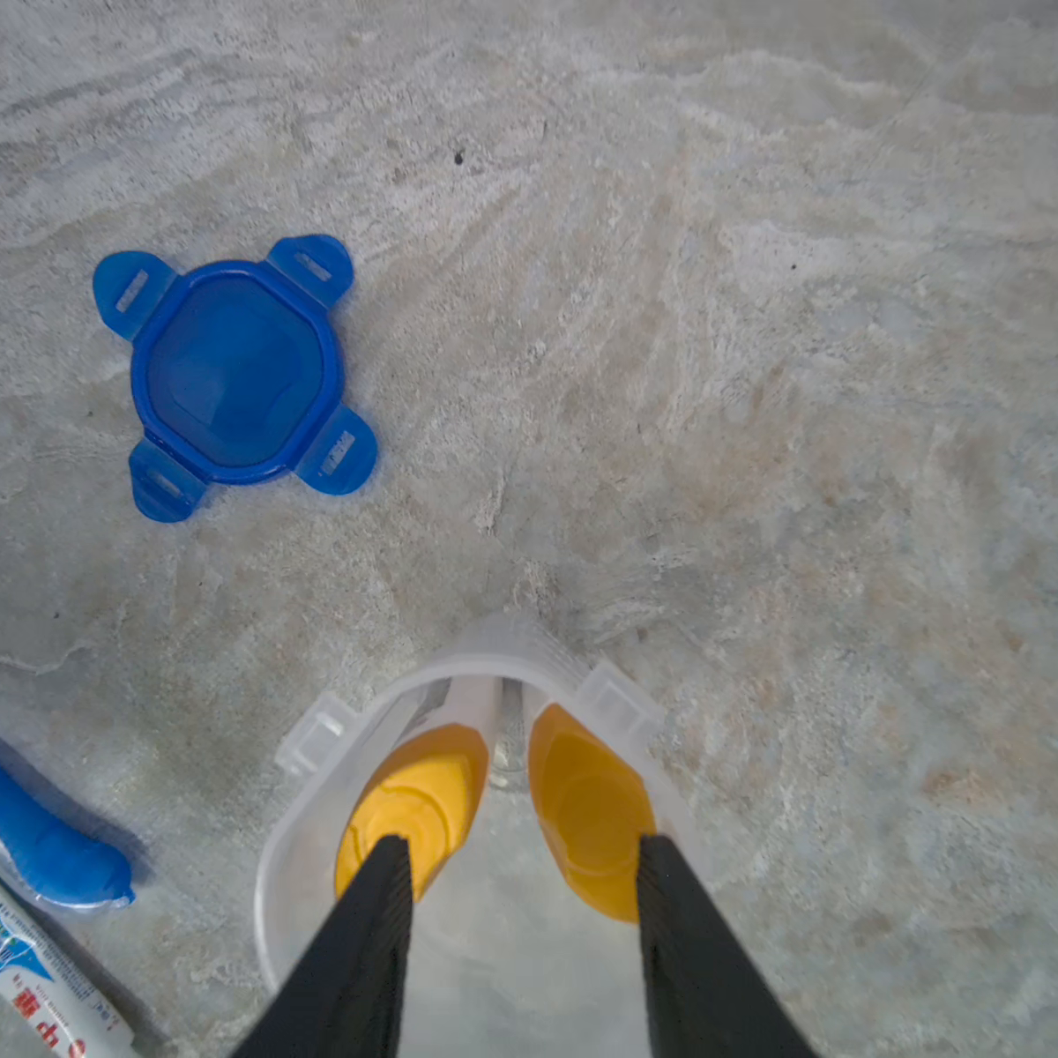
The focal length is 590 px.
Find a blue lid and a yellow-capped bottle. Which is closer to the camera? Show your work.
Blue lid: pixel (246, 416), depth ≈ 24.5 cm
Yellow-capped bottle: pixel (422, 791), depth ≈ 12.4 cm
Compare the depths: 12.4 < 24.5
Closer: yellow-capped bottle
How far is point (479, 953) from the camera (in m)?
0.245
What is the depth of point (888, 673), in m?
0.251
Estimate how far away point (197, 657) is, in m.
0.247
